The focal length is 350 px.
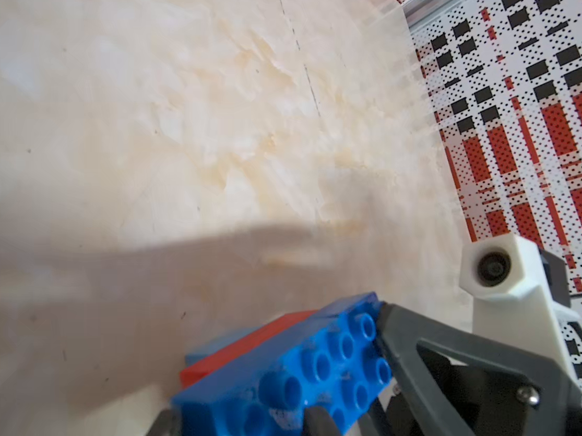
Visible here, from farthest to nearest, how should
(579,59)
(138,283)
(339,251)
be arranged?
(579,59), (339,251), (138,283)

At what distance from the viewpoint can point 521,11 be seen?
576 mm

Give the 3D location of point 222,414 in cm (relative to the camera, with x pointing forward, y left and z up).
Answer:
(8.2, 1.7, -4.5)

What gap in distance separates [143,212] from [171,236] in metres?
0.016

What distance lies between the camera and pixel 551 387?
6.04 inches

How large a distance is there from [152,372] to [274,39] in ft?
0.756

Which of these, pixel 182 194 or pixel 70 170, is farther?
pixel 182 194

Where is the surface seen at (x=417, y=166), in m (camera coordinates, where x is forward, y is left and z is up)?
(0.443, -0.144, 0.056)

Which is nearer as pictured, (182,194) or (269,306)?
(182,194)

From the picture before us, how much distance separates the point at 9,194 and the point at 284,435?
0.110 m

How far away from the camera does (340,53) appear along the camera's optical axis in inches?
13.95

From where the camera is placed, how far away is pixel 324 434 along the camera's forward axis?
0.083m

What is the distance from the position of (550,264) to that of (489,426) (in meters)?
0.104

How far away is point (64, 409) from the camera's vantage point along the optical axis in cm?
10.1

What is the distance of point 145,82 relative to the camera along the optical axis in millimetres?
161

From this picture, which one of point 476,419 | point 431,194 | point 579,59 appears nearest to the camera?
point 476,419

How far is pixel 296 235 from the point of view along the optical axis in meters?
0.224

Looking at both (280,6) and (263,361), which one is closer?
(263,361)

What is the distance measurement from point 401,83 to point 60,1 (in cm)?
42.1

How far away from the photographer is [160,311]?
0.137 meters

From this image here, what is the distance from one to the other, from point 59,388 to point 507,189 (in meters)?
0.634

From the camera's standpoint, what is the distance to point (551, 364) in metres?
0.158

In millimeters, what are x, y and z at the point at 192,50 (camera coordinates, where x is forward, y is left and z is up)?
(192, 56, 87)
